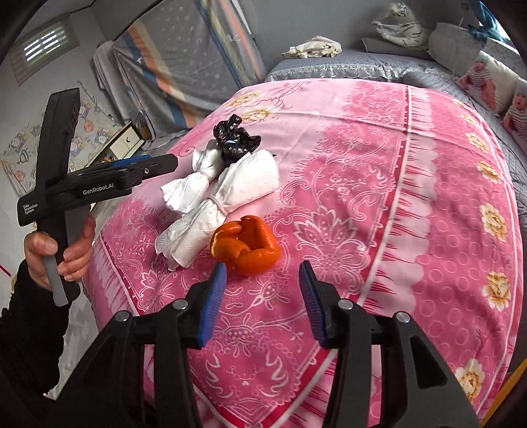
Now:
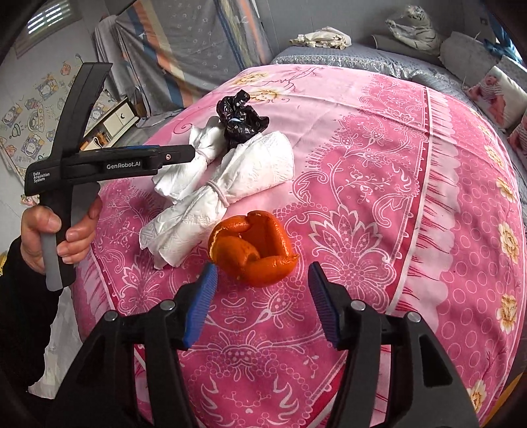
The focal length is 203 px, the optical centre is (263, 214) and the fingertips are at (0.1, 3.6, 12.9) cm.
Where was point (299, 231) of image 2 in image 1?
[285, 231]
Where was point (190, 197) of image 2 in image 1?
[195, 209]
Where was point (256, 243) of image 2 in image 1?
[248, 241]
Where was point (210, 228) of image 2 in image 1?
[212, 232]
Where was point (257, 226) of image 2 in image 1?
[248, 228]
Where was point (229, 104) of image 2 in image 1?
[224, 128]
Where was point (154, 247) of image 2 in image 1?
[168, 252]
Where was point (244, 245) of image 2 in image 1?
[238, 243]
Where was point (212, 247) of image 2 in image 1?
[213, 246]
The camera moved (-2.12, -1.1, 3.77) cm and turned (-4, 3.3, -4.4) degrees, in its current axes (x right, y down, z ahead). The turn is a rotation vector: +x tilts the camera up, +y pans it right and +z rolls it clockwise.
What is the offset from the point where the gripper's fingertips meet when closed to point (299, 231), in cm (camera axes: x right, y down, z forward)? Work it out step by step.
Match in image 1: (285, 231)
Lens distortion: small
Corrected for the turn = (285, 231) rotated by (4, -3.3, 4.4) degrees = (272, 218)
Shift in x = 272 - 299 = -27 px
Pixels from centre = 272 - 263 = 9 px
Depth = (focal length * move right - pixels from centre * move ahead) / shift = (203 * (-2.12) - 9 * 3.77) / (-27) = (-430.36 - 33.93) / (-27) = -464.29 / (-27) = 17.2 cm
Right of the camera = (x - centre x) * depth / focal length = (299 - 263) * 17.2 / 203 = 3.1 cm
Down from the camera = (y - centre y) * depth / focal length = (231 - 214) * 17.2 / 203 = 1.4 cm
From the fingertips = (right, down, depth) - fingertips = (3.1, 1.4, 17.2) - (0.1, 3.6, 12.9) = (3.0, -2.2, 4.3) cm
Between the fingers? no
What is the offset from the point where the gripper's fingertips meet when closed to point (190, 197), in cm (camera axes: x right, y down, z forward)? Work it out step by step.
Match in image 1: (195, 209)
Lens distortion: small
Corrected for the turn = (195, 209) rotated by (4, -3.3, 4.4) degrees = (183, 189)
Shift in y = 189 - 197 = -8 px, too small to triangulate
Depth: about 17.2 cm
Right of the camera: about -6.4 cm
Down from the camera: about -1.5 cm
From the fingertips = (right, down, depth) - fingertips = (-6.4, -1.5, 17.2) - (0.1, 3.6, 12.9) = (-6.5, -5.1, 4.3) cm
Between the fingers? no
